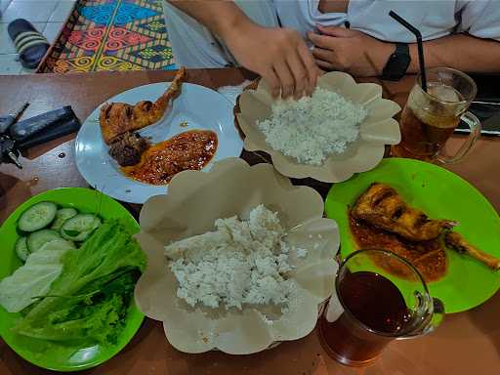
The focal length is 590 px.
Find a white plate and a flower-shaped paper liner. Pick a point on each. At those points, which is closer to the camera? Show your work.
White plate: at (167, 127), depth: about 81.6 cm
Flower-shaped paper liner: at (199, 219), depth: about 66.4 cm
Comparison: 66.4 < 81.6
Closer: flower-shaped paper liner
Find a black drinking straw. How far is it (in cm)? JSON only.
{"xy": [418, 45], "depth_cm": 74.0}
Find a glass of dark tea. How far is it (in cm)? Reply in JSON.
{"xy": [375, 307], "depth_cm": 59.3}
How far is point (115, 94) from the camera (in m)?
0.842
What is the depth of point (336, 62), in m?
0.835
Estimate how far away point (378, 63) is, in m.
0.830
